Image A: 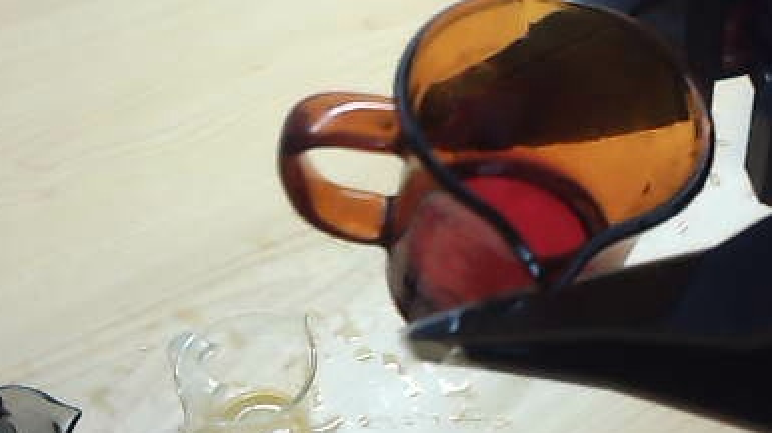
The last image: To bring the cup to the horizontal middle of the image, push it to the left.
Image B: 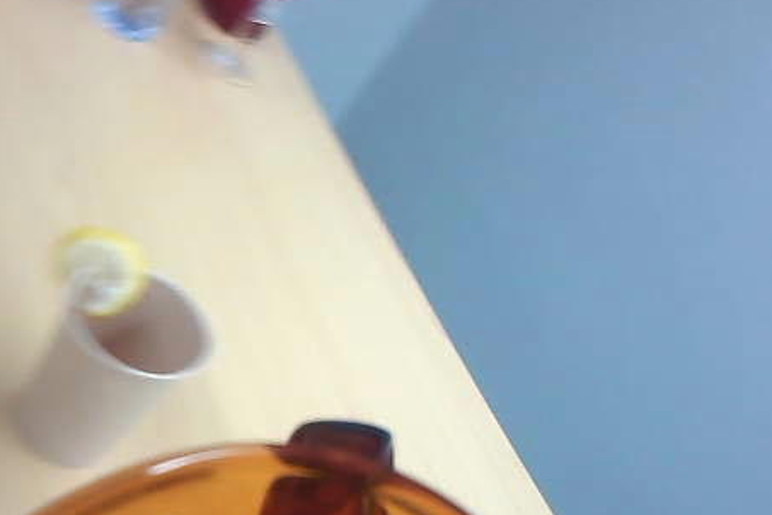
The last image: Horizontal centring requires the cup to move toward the right.
